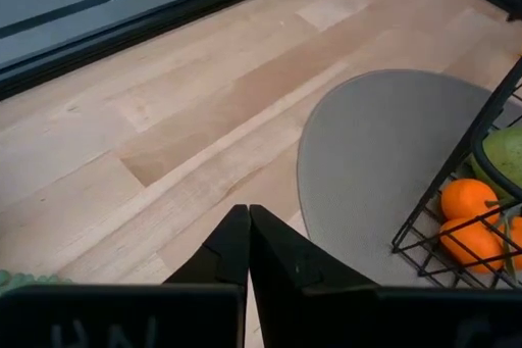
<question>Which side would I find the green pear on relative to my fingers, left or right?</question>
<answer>To grasp the green pear, the jaws have to slide right.</answer>
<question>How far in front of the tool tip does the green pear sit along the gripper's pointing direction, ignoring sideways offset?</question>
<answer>The approach depth from the fingertips to the green pear is about 0.171 metres.</answer>
